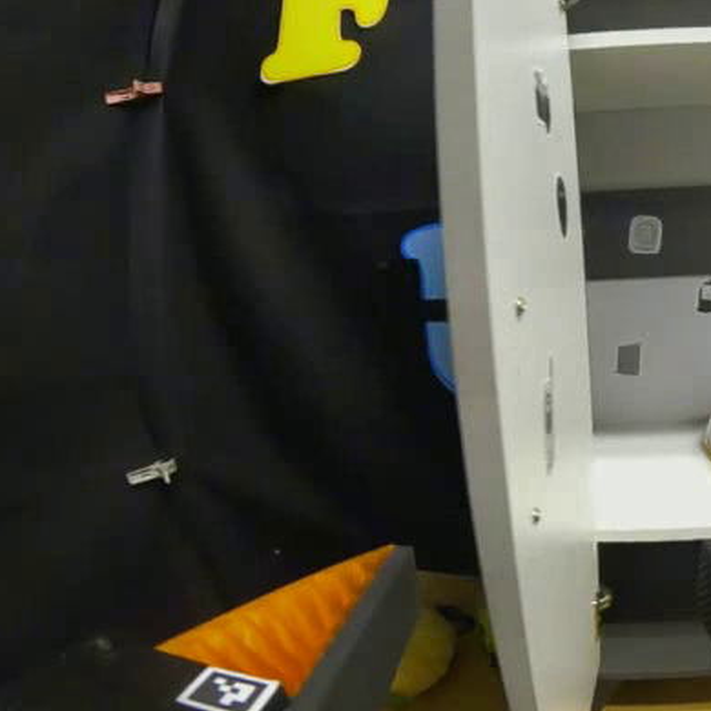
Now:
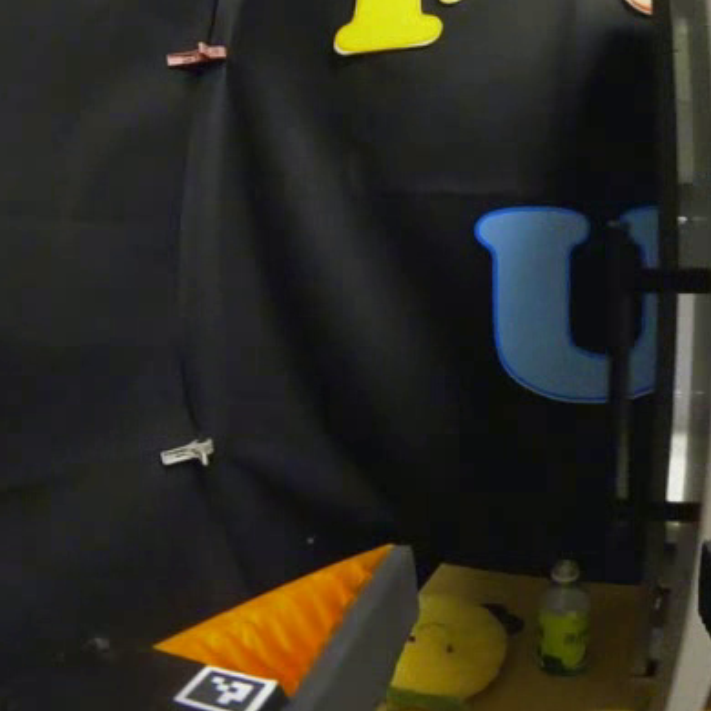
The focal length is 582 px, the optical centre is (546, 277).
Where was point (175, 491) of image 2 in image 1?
[144, 508]
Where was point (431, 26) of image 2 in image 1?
[350, 51]
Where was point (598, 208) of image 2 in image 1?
hidden
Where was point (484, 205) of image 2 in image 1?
[408, 222]
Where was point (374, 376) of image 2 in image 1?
[319, 391]
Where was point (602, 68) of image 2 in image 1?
hidden
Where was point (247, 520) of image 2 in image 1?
[214, 534]
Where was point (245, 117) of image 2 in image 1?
[182, 150]
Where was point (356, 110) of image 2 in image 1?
[285, 137]
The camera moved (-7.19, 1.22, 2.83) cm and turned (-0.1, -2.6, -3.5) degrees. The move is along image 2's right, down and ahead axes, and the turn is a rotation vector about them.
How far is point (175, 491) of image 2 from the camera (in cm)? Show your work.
In image 1: (144, 508)
Lens distortion: too large to triangulate
Depth ≈ 71.0 cm
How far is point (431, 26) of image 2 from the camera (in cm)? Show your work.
In image 1: (350, 51)
Lens distortion: too large to triangulate
Depth ≈ 82.5 cm
